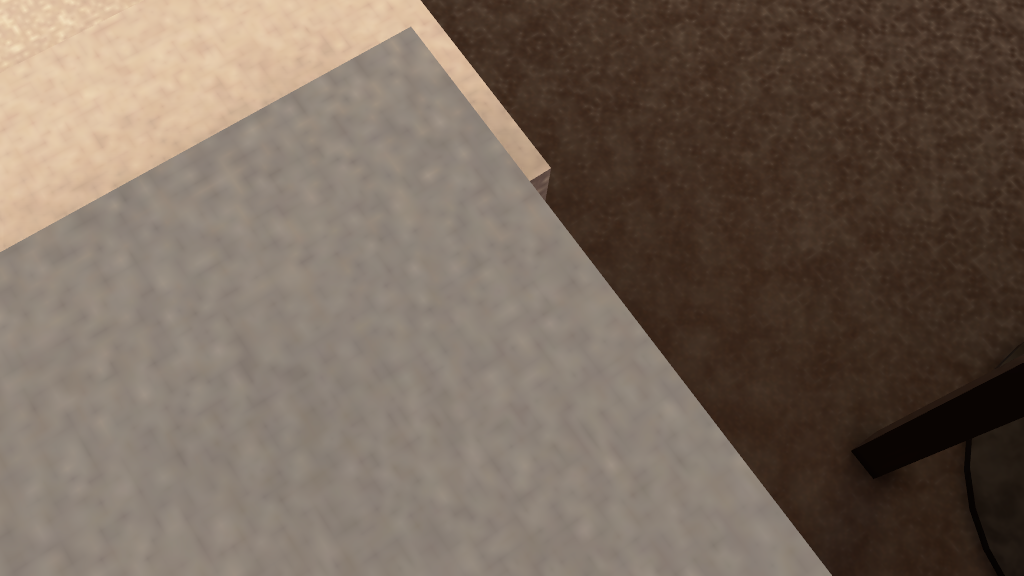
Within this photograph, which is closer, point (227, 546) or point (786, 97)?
point (227, 546)

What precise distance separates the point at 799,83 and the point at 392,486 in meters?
1.26

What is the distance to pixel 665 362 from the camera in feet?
0.62

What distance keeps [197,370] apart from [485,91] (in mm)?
110

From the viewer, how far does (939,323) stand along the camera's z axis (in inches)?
47.81

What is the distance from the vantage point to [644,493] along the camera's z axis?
181 mm

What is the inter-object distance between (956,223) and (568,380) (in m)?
1.22

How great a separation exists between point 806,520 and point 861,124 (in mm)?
533

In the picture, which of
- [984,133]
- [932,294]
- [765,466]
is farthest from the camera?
[984,133]

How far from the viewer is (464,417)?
0.18m

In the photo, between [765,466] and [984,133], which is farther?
[984,133]

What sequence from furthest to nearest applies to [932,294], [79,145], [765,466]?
[932,294], [765,466], [79,145]

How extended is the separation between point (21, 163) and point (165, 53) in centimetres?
4.5

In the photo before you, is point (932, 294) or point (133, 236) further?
point (932, 294)

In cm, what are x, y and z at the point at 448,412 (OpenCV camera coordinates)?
(-1.2, 2.3, 18.5)

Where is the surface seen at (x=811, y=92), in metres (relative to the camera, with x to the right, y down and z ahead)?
(0.403, -0.263, 1.321)

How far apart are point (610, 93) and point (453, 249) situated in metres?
1.15

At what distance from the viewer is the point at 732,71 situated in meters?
1.33

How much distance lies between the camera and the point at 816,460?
3.769ft

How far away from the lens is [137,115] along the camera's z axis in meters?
0.25

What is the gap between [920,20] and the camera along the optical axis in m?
1.37

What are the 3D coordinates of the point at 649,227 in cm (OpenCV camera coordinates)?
(17.4, -7.7, 124.2)

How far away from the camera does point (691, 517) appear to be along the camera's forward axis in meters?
0.18
